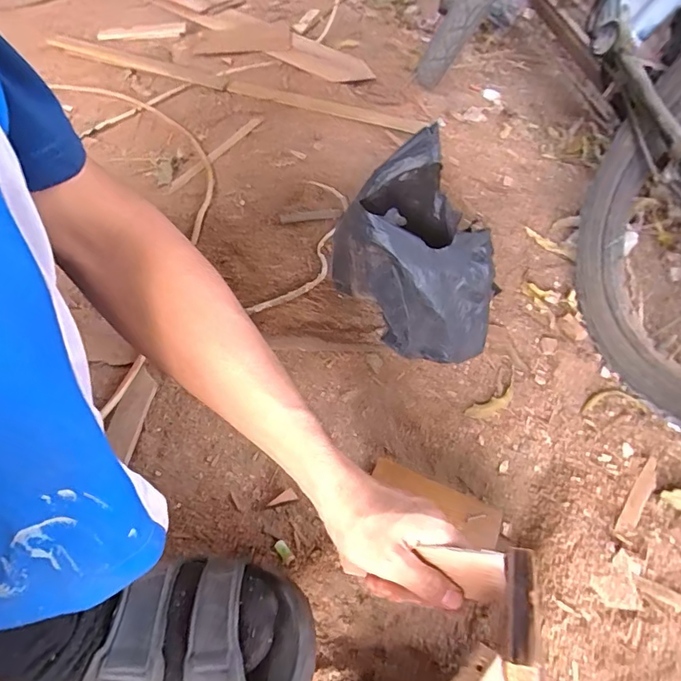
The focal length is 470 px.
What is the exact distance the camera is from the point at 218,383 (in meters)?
0.332

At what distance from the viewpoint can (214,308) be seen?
0.320m

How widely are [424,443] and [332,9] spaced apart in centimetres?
135.3

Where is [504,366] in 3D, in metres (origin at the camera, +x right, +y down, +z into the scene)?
(0.216, 0.034, 0.622)

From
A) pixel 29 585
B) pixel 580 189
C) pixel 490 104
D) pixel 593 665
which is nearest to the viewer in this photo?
pixel 29 585

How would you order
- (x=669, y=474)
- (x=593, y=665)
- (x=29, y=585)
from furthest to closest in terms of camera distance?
(x=669, y=474), (x=593, y=665), (x=29, y=585)

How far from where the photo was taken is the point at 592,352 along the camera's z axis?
0.646 m

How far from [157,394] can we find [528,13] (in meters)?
1.850

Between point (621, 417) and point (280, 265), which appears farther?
point (280, 265)

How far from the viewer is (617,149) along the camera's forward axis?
2.114 ft

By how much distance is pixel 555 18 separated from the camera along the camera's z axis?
1.449m

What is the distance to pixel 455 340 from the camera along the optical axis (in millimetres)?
528

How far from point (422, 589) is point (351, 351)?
314 millimetres

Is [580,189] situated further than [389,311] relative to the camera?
Yes

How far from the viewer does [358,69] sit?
3.784 ft

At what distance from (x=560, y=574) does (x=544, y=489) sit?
0.092m

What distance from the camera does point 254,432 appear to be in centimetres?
35.2

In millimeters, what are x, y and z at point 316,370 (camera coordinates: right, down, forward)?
(-30, 38, 598)

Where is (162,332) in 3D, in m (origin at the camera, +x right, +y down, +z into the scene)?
(-0.119, -0.005, 0.315)

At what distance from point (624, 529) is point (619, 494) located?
0.039 m

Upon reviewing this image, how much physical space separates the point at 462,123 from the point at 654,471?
2.762 feet

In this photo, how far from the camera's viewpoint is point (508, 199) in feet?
2.906

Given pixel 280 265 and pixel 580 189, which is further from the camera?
pixel 580 189
